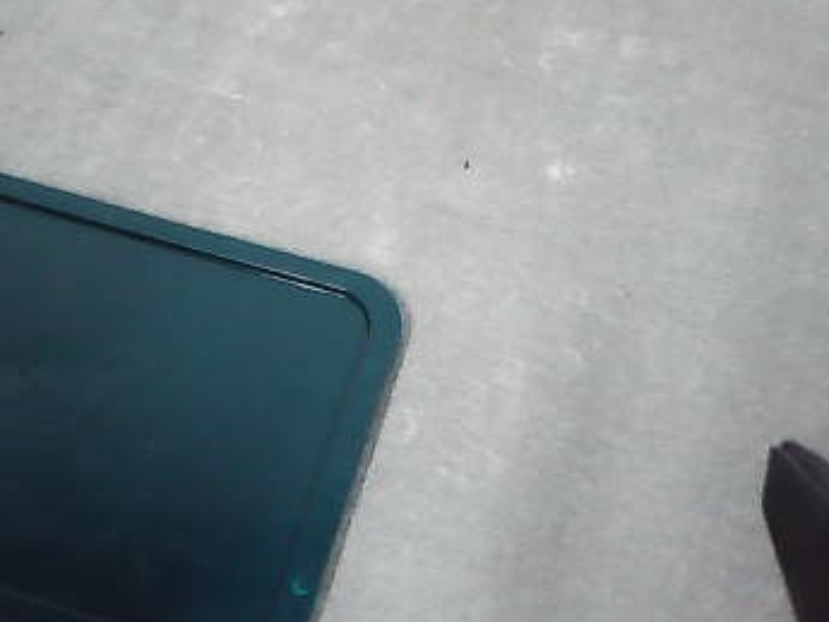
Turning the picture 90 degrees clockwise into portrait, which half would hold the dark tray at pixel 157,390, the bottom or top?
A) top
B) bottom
A)
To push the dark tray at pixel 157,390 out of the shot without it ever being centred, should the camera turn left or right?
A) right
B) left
A)
